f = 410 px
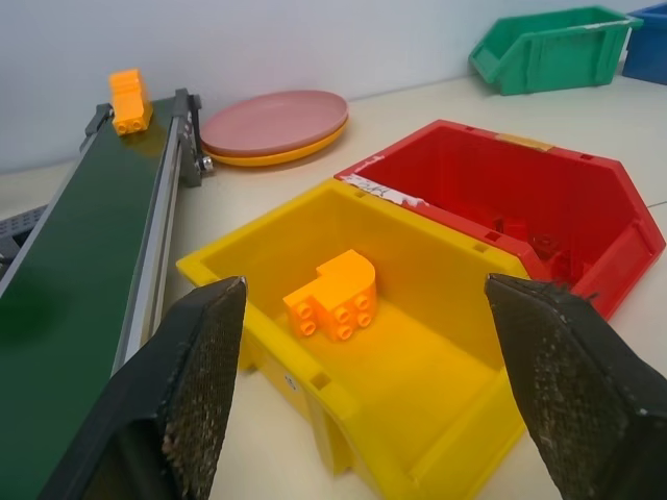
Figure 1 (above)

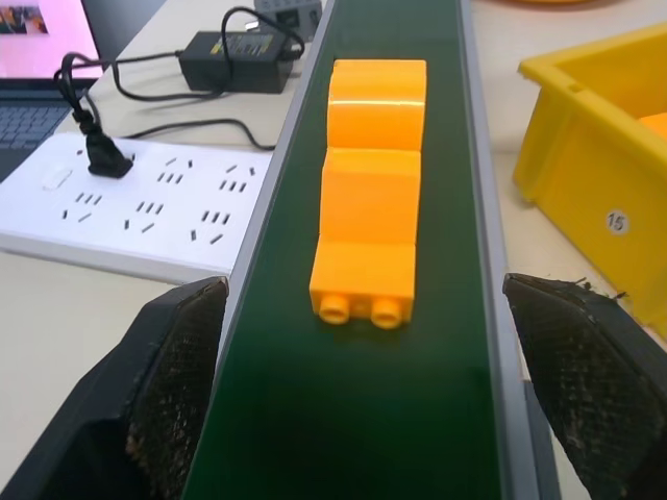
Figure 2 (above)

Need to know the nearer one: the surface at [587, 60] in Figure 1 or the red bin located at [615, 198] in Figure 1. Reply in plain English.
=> Of the red bin located at [615, 198] in Figure 1 and the surface at [587, 60] in Figure 1, the one nearer the lens is the red bin located at [615, 198] in Figure 1.
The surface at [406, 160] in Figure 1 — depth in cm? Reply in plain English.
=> The distance between the camera and the surface at [406, 160] in Figure 1 comes out to 33.0 cm.
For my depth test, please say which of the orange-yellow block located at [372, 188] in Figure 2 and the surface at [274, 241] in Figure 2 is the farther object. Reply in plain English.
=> Of the orange-yellow block located at [372, 188] in Figure 2 and the surface at [274, 241] in Figure 2, the more remote from the camera is the surface at [274, 241] in Figure 2.
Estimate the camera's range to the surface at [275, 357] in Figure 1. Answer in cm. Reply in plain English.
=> The distance from the camera to the surface at [275, 357] in Figure 1 is 17.7 cm.
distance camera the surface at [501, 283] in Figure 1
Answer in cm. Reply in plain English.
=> Measured from the camera, the surface at [501, 283] in Figure 1 is 9.4 cm away.
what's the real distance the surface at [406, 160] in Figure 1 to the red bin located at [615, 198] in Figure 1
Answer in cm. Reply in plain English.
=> distance from the surface at [406, 160] in Figure 1 to the red bin located at [615, 198] in Figure 1 is roughly 14.5 cm
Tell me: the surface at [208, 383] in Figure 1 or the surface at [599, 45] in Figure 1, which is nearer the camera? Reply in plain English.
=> Between the surface at [208, 383] in Figure 1 and the surface at [599, 45] in Figure 1, the lens is nearest to the surface at [208, 383] in Figure 1.
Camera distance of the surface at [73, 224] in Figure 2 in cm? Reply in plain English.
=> Along the camera's viewing axis, the surface at [73, 224] in Figure 2 is 23.9 cm out.
